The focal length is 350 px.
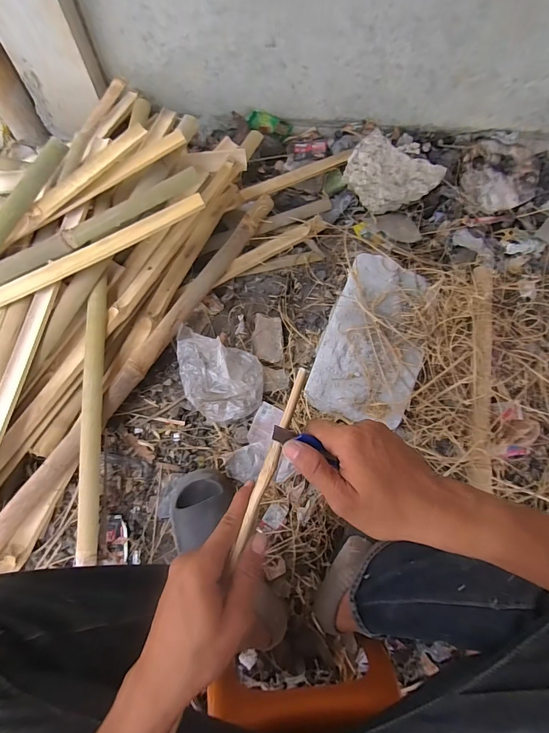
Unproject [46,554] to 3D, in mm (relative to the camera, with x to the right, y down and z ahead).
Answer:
(-411, 337, 637)

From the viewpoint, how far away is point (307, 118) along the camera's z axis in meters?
0.94

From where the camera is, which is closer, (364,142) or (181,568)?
(181,568)

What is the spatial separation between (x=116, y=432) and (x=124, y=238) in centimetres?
37.5

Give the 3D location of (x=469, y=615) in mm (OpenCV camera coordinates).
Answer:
(227, 290, 412)

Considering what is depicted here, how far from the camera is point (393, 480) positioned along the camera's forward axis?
27.5 centimetres

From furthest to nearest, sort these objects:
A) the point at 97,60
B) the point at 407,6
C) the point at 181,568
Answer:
1. the point at 97,60
2. the point at 407,6
3. the point at 181,568

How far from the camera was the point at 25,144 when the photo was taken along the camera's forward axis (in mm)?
919

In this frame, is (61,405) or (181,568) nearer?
(181,568)

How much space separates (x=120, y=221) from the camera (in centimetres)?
66.6

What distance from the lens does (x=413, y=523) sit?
26.6 cm

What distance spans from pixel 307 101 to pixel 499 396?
0.83 m

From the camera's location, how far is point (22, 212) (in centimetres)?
64.6

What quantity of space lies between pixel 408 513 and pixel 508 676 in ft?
0.68

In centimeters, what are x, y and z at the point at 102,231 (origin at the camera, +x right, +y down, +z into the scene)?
(-32.2, -25.3, 66.2)

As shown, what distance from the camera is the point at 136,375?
27.43 inches

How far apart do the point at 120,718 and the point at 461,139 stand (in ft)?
4.15

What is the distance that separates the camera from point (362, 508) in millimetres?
272

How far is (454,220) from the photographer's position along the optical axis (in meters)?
0.90

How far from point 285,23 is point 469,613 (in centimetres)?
108.4

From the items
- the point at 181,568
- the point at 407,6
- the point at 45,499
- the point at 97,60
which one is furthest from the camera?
the point at 97,60

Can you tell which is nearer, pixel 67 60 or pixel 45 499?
pixel 45 499

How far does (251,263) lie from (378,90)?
52.3 cm
